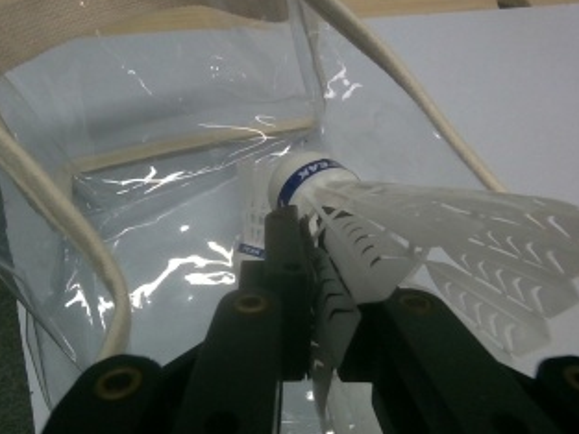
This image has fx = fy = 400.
closer to camera: point (36,268) or point (78,54)?
[1] point (36,268)
[2] point (78,54)
[1]

Is point (232,189) nearer the camera than point (87,244), or is it the reverse?
[1] point (87,244)
[2] point (232,189)
[1]

I want to know how far point (182,104) is from the camera.
[1] 0.313 metres
[2] 2.235 metres
[3] 0.603 metres
[4] 1.161 metres
[1]

